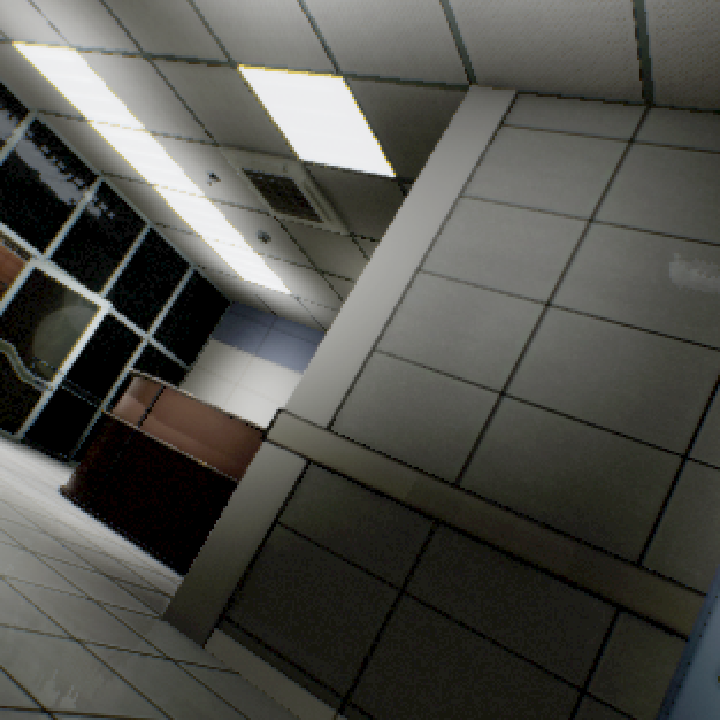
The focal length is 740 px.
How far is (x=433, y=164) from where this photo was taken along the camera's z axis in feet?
13.4

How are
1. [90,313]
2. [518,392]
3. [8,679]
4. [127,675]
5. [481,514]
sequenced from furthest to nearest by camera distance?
[90,313] > [518,392] > [481,514] > [127,675] > [8,679]

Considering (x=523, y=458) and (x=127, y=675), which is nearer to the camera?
(x=127, y=675)

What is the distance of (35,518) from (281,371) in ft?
20.7

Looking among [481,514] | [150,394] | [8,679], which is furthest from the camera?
[150,394]

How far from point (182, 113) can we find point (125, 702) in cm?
552

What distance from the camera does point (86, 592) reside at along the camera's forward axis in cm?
314

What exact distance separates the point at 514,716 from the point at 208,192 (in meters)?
6.46

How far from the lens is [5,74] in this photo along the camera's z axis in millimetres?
7895

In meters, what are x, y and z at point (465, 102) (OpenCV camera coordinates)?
(0.60, -1.45, 4.22)

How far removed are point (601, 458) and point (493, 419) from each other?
0.51 metres

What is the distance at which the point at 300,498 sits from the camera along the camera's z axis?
3.48 metres

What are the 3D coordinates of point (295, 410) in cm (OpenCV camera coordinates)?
(-32, 26, 370)

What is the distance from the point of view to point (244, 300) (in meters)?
11.1

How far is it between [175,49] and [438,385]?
3673 mm

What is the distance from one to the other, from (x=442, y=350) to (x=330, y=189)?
10.6 ft

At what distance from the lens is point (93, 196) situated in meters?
9.22

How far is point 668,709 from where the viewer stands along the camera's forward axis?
233 centimetres

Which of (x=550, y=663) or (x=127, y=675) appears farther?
(x=550, y=663)

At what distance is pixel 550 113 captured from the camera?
3.97m

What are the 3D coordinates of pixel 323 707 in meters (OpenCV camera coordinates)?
(-0.15, 1.42, 2.95)

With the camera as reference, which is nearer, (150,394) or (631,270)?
(631,270)

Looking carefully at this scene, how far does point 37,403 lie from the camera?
8.69m
